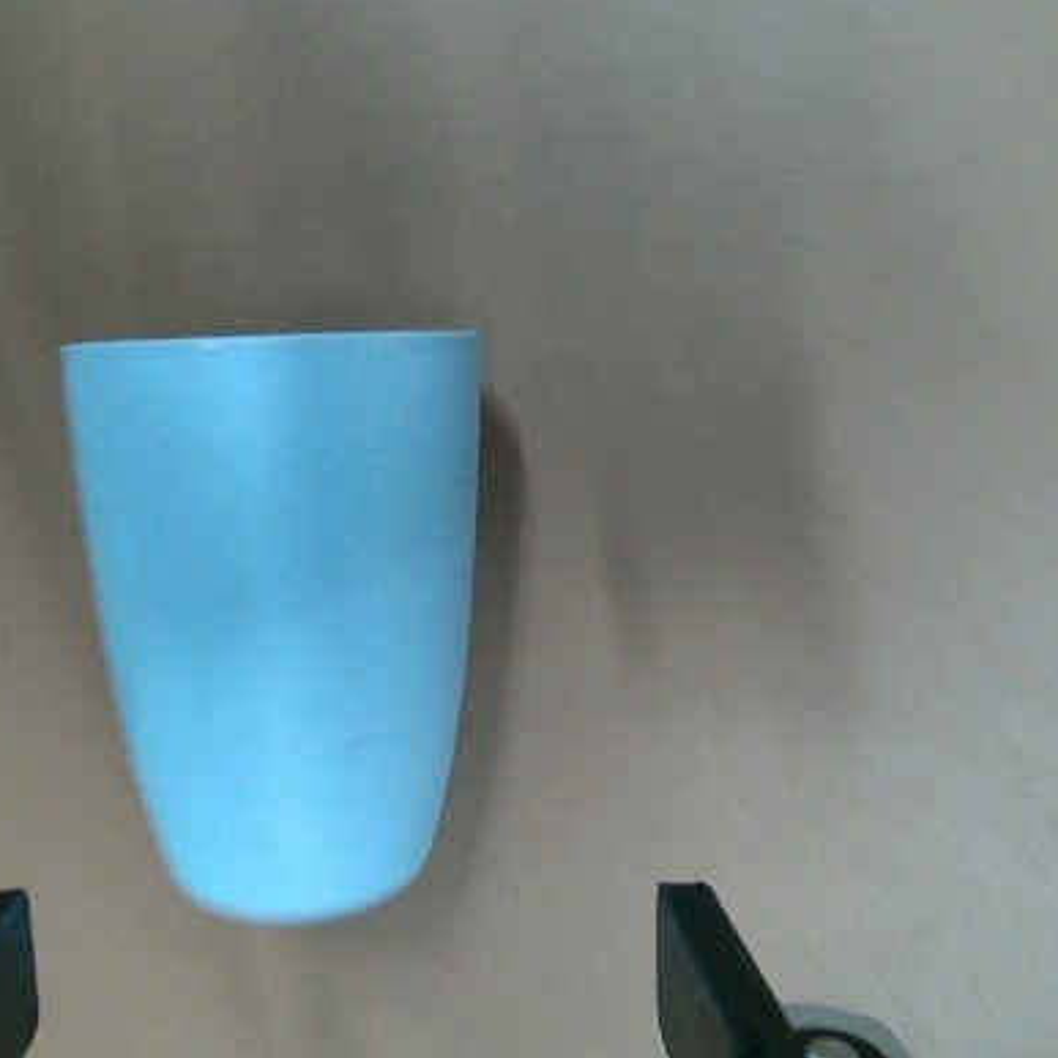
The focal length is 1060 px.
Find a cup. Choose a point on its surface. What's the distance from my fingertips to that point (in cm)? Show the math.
Where the fingertips would meet: pixel (347, 903), depth ≈ 16.4 cm
Cup: pixel (274, 485), depth ≈ 15.5 cm
Forward = object depth - fingertip depth = 15.5 - 16.4 = -0.9 cm
Right of the fingertips ≈ -1.0 cm
Down from the fingertips ≈ -6.5 cm
Distance = √(forward² + right² + down²) = √((-0.9)² + (-1.0)² + (-6.5)²) = 6.6 cm
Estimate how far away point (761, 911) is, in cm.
20.6
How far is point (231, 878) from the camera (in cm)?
17.6
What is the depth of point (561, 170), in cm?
21.1
